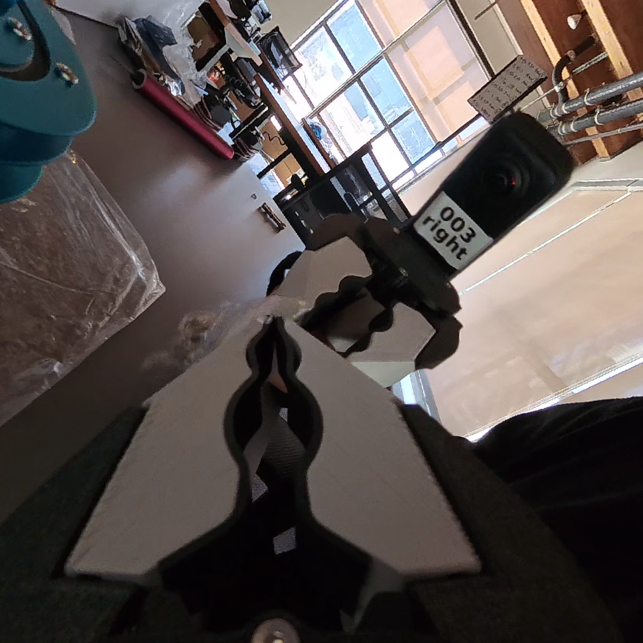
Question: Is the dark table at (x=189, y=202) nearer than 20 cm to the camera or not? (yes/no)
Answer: no

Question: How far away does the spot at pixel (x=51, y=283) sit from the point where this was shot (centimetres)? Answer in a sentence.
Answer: The spot at pixel (x=51, y=283) has a depth from the camera of 18.4 cm.

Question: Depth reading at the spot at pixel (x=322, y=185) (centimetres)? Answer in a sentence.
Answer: Measured from the camera, the spot at pixel (x=322, y=185) is 232.7 cm away.

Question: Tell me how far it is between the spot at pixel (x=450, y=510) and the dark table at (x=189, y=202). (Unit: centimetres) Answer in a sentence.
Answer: The vector from the spot at pixel (x=450, y=510) to the dark table at (x=189, y=202) has a length of 36.8 cm.

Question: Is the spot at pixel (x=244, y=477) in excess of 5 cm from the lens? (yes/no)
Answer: yes

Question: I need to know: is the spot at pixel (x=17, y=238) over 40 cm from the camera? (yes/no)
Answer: no

